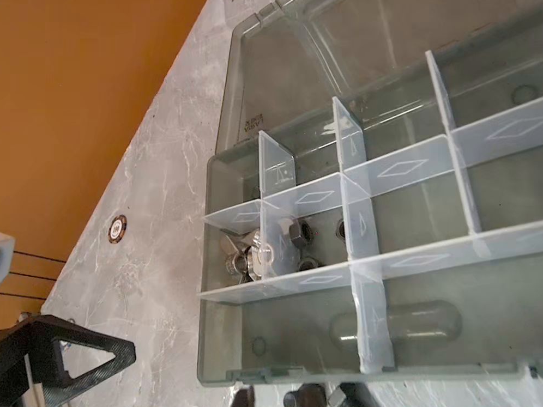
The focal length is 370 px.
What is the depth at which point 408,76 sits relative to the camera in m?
0.271

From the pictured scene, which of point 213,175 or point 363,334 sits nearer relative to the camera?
point 363,334

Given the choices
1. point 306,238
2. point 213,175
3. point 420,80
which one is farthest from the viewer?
point 213,175

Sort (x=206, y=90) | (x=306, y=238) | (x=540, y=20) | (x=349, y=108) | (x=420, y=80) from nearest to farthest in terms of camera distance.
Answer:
(x=540, y=20) < (x=420, y=80) < (x=349, y=108) < (x=306, y=238) < (x=206, y=90)

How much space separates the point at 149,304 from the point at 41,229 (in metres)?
0.303

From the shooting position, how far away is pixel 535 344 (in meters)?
0.212

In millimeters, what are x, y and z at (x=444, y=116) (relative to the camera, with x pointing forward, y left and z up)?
(227, -108, 51)

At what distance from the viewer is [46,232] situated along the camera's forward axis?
62.4 centimetres

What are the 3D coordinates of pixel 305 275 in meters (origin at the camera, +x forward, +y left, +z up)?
(0.256, -0.023, -0.047)

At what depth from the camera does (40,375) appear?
28.4cm

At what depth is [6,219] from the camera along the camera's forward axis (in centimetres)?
58.1

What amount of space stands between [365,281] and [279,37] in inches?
12.17

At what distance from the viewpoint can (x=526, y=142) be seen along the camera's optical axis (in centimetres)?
23.4

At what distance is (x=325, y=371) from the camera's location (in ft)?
0.933

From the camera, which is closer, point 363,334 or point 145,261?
point 363,334

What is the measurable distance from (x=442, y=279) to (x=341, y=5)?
0.944 ft

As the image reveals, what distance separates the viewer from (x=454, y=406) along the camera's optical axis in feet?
0.751

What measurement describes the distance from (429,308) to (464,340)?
2.7 cm

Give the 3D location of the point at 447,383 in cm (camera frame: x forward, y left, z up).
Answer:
(23.5, -11.3, -10.8)

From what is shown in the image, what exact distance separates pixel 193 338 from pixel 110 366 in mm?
107

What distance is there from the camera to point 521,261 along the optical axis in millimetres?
228

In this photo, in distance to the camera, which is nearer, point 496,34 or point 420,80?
point 496,34

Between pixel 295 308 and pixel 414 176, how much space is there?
142 millimetres
